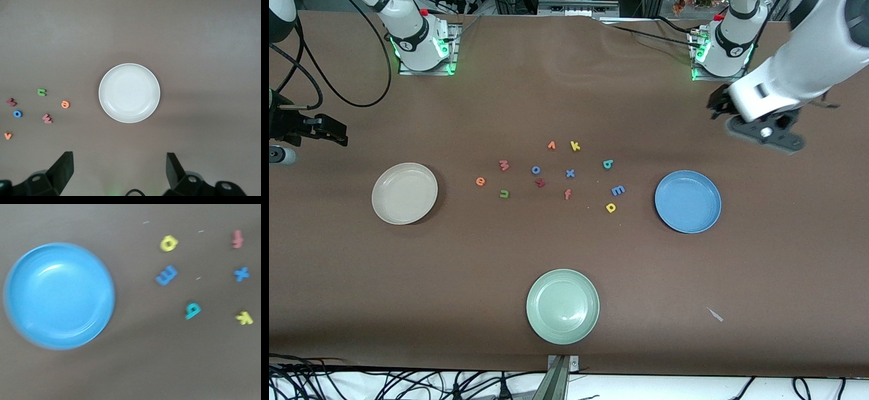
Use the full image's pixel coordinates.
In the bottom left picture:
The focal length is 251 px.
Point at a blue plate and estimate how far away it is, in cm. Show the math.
Pixel: (59, 295)
Edges: (20, 257), (98, 334)
Apparent size = √((98 - 20)² + (334 - 257)²) = 110 px
Real size ≈ 19.9 cm
Depth = focal length × real size / apparent size = 251 × 19.9 / 110 = 45.4 cm
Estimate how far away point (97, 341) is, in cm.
52.1
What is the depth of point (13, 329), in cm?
49.9
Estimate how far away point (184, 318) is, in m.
0.525
